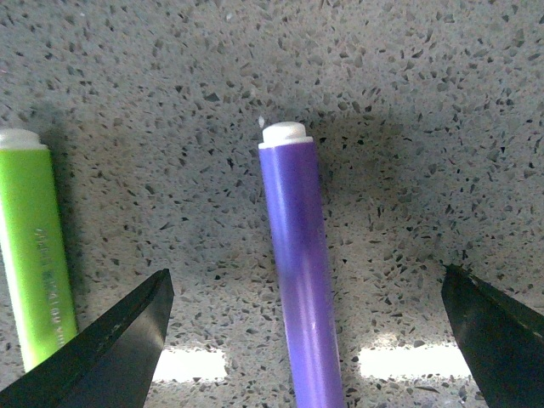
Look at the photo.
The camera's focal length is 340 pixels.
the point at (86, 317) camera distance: 11.7 cm
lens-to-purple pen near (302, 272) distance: 9.6 cm
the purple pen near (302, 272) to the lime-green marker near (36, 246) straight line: 8.0 cm
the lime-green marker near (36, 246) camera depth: 10.1 cm
